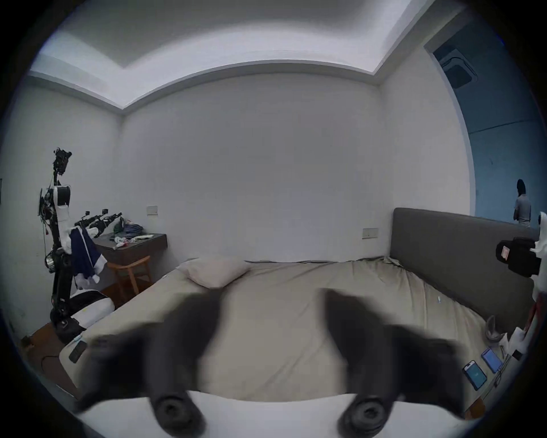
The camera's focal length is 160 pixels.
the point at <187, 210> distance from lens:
4.6 ft
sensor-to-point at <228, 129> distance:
4.2 ft
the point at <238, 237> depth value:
4.6 ft
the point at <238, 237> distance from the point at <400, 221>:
4.8 ft
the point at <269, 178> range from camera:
4.3 ft
